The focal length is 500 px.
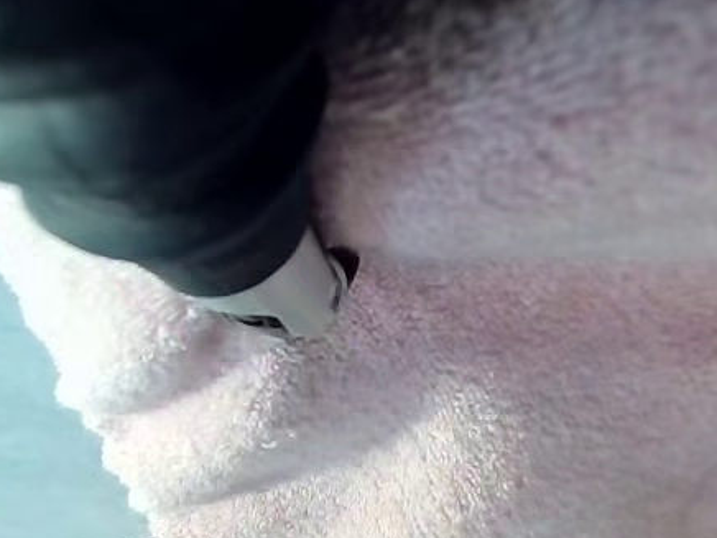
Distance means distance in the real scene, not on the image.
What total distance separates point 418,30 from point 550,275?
4.8 centimetres

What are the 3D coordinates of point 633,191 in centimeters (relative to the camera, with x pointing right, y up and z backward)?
(4.2, 1.2, -7.9)

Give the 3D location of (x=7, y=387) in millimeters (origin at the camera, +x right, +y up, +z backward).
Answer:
(-163, -55, -226)

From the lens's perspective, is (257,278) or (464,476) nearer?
(257,278)

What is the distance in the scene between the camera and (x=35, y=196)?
0.060m

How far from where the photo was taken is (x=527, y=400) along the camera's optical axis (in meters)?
0.101

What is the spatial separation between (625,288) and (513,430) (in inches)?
1.41

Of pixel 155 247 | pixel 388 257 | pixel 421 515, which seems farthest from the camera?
pixel 421 515

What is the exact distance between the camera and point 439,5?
0.229 feet

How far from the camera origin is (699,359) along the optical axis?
9.4cm

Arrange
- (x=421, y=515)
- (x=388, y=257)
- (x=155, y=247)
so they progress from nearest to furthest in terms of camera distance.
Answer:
(x=155, y=247) < (x=388, y=257) < (x=421, y=515)

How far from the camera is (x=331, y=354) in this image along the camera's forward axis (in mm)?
98

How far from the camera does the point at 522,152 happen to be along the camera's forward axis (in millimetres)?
76

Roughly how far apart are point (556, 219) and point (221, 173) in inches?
2.12

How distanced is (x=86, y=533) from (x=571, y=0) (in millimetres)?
314

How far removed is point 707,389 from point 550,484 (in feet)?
0.118

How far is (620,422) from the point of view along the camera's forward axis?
0.331ft

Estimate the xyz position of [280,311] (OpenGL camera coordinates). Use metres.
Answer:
(-0.014, -0.007, -0.087)

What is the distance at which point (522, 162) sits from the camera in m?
0.077

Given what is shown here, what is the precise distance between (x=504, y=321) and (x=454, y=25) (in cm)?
5.2

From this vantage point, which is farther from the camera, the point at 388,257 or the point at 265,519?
the point at 265,519

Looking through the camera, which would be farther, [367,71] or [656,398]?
[656,398]

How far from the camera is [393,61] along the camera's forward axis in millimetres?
74
